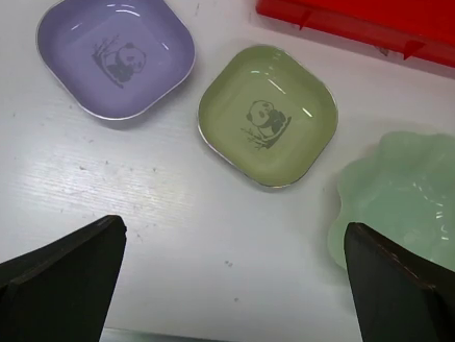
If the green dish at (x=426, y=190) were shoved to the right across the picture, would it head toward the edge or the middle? the edge
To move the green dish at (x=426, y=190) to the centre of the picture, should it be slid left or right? left
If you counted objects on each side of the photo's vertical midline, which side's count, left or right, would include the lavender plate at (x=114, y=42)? left
